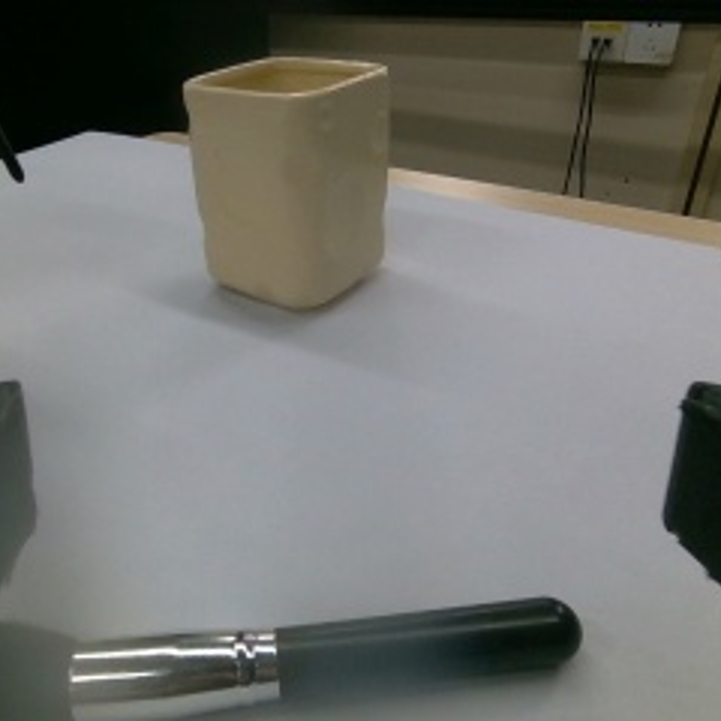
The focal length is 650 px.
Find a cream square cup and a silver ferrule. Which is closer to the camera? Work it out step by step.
Cream square cup: at (295, 178), depth ≈ 29.3 cm
Silver ferrule: at (172, 674), depth ≈ 16.1 cm
Compare the depths: 16.1 < 29.3
Answer: silver ferrule
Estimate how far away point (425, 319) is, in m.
0.325
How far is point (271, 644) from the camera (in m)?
0.165
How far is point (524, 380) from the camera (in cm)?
27.9
